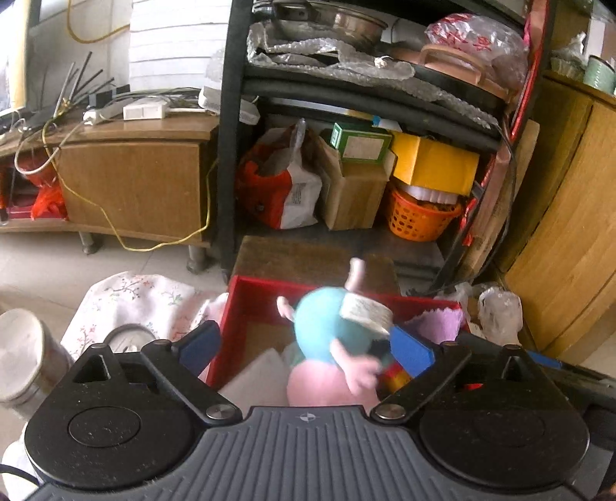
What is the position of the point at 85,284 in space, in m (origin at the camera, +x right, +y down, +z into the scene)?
(-0.613, 0.068, 0.620)

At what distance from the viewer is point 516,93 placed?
378 millimetres

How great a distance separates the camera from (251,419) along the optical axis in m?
0.06

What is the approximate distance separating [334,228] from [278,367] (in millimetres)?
496

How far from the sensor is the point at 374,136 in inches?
23.76

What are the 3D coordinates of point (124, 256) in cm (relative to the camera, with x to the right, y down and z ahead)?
(-52.6, -0.9, 70.9)

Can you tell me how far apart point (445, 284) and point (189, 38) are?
3.139 feet

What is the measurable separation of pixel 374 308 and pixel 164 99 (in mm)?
623

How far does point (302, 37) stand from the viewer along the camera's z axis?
1.200 ft

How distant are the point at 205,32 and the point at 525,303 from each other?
1123 millimetres

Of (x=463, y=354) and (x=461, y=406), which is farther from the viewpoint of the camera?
(x=463, y=354)

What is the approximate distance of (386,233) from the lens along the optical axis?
0.74 metres

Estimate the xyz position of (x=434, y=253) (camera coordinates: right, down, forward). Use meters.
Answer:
(0.344, -0.019, 0.724)

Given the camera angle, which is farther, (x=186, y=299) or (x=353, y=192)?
(x=353, y=192)

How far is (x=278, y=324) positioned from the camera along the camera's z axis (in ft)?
1.12

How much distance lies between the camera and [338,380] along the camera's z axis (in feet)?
0.72

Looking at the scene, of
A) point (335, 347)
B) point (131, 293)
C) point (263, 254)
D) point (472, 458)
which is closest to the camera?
point (472, 458)

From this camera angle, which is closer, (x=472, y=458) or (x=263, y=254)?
(x=472, y=458)

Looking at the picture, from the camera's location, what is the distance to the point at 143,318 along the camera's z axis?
308 mm

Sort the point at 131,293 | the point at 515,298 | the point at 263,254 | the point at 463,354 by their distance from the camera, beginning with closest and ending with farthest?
the point at 463,354
the point at 131,293
the point at 263,254
the point at 515,298

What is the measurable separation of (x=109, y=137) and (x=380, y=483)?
25.97 inches

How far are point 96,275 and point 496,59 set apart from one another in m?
1.06

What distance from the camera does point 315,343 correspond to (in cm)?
23.9
